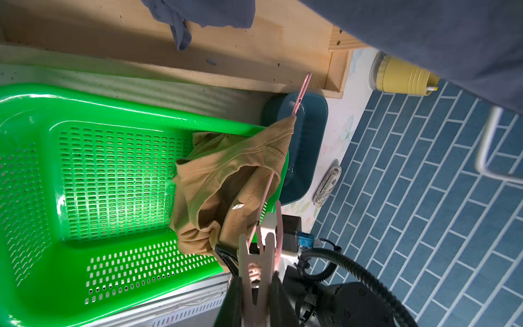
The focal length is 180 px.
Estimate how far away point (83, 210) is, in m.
0.27
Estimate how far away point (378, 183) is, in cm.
67.1
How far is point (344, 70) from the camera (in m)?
0.43
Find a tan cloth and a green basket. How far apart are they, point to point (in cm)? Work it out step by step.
Tan cloth: at (229, 164), depth ≈ 24.6 cm
Green basket: at (91, 257), depth ≈ 28.8 cm
Difference across the image ≈ 26.0 cm
Depth difference = 28.8 - 24.6 = 4.2 cm
Distance = √(difference across the image² + depth difference²) = √(26.0² + 4.2²) = 26.3 cm
